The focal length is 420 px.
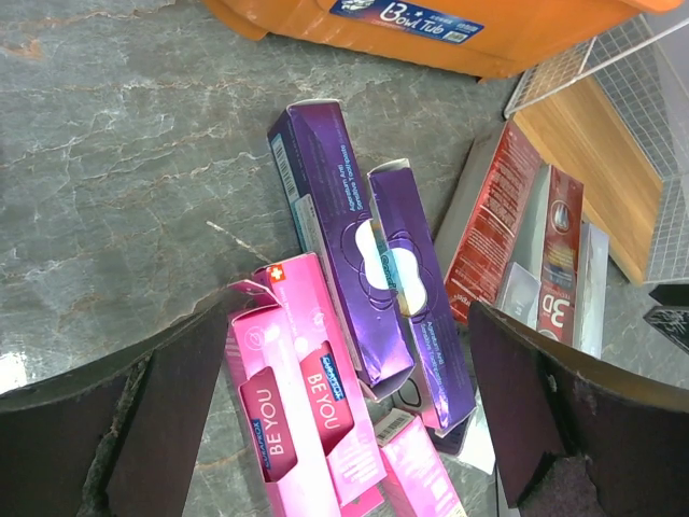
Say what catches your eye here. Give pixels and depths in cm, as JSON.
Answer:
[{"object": "purple box", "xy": [334, 248], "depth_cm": 26.7}]

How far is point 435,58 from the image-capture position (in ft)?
1.16

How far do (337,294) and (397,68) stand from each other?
232 mm

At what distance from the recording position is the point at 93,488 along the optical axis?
0.07 m

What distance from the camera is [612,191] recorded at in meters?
0.53

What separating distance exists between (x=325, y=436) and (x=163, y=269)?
147mm

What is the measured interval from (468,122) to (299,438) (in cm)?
33.6

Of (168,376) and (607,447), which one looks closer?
(607,447)

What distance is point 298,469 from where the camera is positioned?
24.7 centimetres

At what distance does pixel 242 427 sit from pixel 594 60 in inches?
23.52

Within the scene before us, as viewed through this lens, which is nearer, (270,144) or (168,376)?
(168,376)

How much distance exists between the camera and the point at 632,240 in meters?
0.54

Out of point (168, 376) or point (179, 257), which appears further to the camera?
point (179, 257)

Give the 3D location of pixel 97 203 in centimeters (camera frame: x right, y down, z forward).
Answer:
(-14.8, -3.3, 24.5)

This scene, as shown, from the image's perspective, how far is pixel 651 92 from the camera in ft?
2.13

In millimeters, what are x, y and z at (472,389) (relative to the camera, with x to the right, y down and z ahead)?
(90, 96, 313)

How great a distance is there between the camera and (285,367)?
25.0 cm

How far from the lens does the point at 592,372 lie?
84mm
